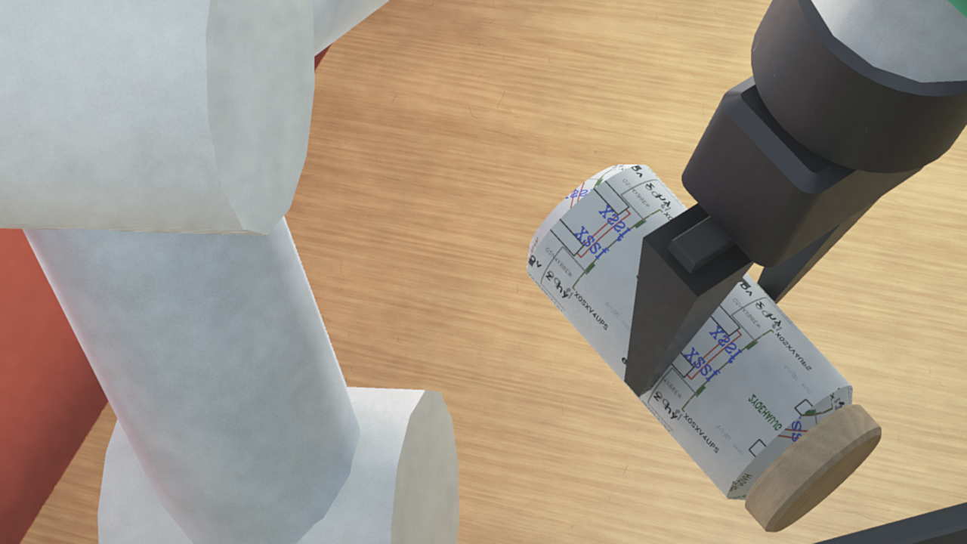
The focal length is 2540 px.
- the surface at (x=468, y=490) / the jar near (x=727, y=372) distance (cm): 34.3
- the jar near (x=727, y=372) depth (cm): 89.7
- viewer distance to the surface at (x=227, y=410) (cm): 87.7
